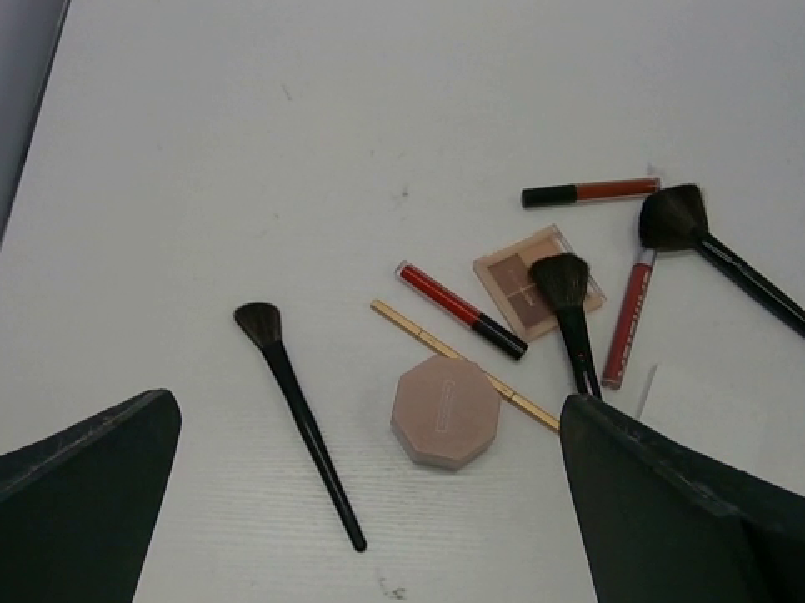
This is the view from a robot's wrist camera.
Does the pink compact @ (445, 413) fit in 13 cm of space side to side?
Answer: Yes
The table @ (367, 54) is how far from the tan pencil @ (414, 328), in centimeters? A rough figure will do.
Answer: 25 cm
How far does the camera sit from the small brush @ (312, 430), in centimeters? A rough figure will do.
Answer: 40 cm
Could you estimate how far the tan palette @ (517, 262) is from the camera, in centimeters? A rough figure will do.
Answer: 45 cm
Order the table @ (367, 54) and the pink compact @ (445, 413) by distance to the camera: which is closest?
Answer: The pink compact
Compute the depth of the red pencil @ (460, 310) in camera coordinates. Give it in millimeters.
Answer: 433 mm
